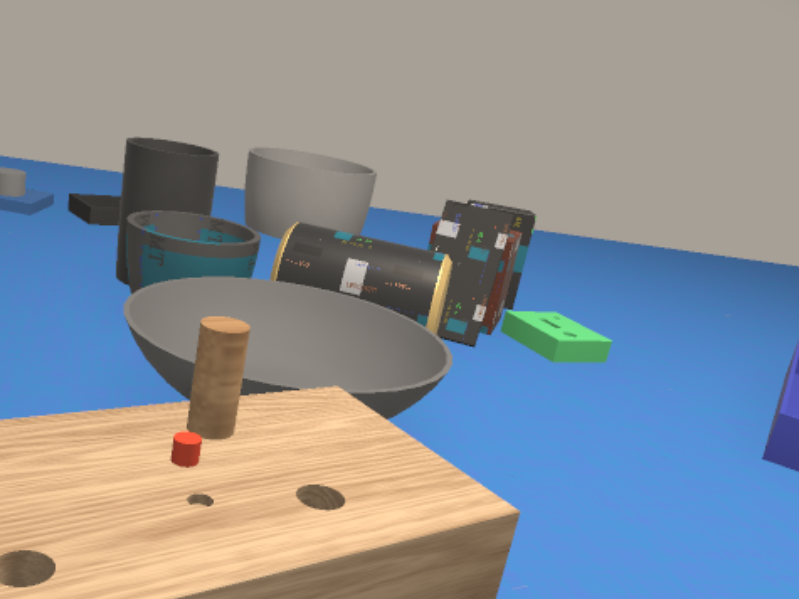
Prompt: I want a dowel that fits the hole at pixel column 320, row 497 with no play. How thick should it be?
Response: about 0.6 inches

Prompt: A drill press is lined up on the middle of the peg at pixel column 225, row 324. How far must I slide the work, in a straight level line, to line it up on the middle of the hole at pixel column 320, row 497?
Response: about 2.1 inches

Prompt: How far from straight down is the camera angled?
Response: about 75°

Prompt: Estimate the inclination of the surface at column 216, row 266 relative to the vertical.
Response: about 5°

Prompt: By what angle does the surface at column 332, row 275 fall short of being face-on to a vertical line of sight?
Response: about 65°

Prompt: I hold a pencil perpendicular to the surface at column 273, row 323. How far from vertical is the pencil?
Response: about 47°

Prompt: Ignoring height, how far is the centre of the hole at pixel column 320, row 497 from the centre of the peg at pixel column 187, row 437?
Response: about 1.8 inches

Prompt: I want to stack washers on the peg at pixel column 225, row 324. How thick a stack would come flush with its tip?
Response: about 1.6 inches

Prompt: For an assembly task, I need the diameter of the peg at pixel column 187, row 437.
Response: about 0.4 inches

